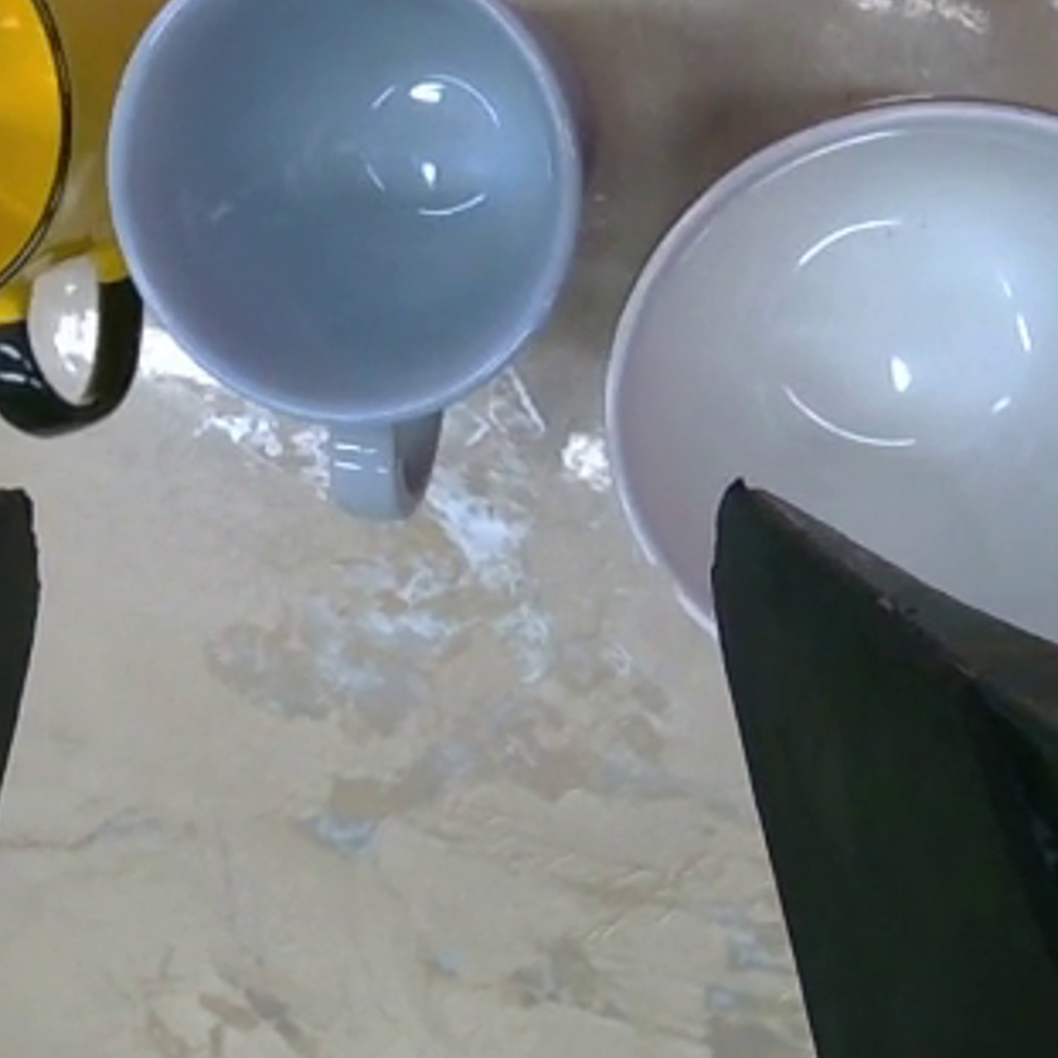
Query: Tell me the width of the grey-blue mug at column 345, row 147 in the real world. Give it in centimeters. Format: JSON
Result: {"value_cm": 8.5}
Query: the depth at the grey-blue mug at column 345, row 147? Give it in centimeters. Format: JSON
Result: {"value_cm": 30.1}
